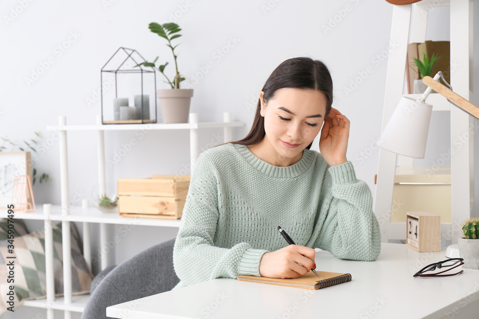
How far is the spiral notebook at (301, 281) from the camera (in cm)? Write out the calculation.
Endpoints: (238, 279), (351, 279)
Real span ~ 26.8 cm
Span in pixels = 351 - 238 = 113 px
Focal length ~ 1160 px
Distance from the camera = focal length * real span / span in pixels = 1160 * 26.8 / 113 = 275.1 cm
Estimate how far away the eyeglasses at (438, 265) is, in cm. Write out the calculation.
Endpoints: (413, 275), (463, 270)
Real span ~ 12.4 cm
Span in pixels = sqrt((463 - 413)**2 + (275 - 270)**2) = 50 px
Distance from the camera = focal length * real span / span in pixels = 1160 * 12.4 / 50 = 287.7 cm
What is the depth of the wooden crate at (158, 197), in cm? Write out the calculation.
Endpoints: (117, 192), (187, 194)
Real span ~ 22.7 cm
Span in pixels = sqrt((187 - 117)**2 + (194 - 192)**2) = 70 px
Distance from the camera = focal length * real span / span in pixels = 1160 * 22.7 / 70 = 376.2 cm
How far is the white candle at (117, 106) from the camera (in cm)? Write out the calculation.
Endpoints: (119, 97), (119, 120)
Real span ~ 7.5 cm
Span in pixels = 120 - 97 = 23 px
Distance from the camera = focal length * real span / span in pixels = 1160 * 7.5 / 23 = 378.3 cm
